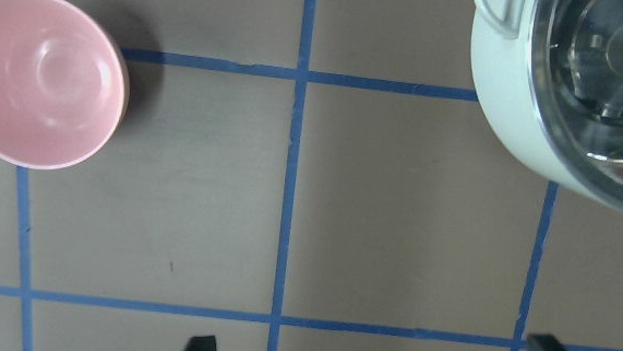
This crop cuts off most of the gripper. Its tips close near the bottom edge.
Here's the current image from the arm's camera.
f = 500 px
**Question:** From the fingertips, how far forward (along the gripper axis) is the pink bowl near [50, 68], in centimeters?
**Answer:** 27.4 centimeters.

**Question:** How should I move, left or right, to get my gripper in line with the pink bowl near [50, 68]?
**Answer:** Left.

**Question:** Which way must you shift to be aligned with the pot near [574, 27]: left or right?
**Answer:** Right.

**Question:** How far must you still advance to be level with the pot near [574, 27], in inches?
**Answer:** 9.5 inches.

